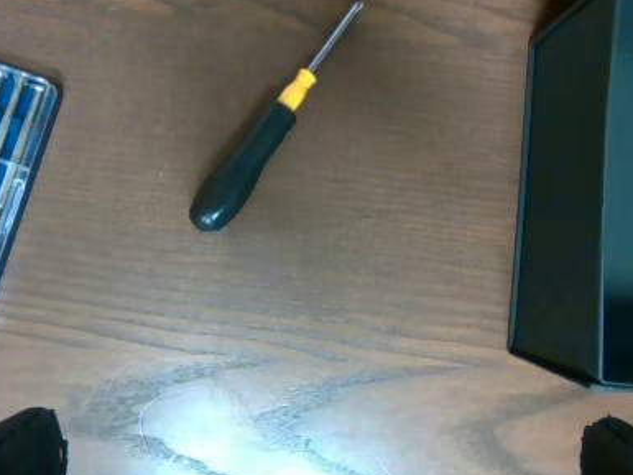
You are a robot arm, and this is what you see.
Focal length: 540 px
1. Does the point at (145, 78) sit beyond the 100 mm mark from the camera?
Yep.
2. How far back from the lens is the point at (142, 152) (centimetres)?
Around 28.4 cm.
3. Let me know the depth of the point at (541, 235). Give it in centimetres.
The camera is 27.6 cm from the point at (541, 235).
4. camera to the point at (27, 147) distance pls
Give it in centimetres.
27.3 cm.
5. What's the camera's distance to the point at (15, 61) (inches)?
11.0 in from the camera.
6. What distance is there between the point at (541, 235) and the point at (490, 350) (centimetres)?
They're about 7.1 cm apart.
